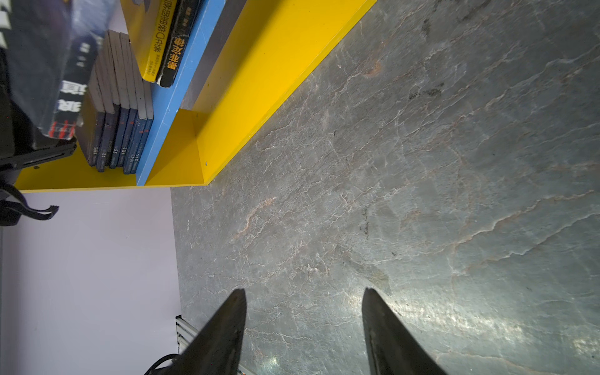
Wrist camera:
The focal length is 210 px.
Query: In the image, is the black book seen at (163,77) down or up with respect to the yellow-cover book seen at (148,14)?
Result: Down
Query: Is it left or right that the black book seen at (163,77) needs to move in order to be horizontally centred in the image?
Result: Right
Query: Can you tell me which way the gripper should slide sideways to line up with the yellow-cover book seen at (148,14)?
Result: Left
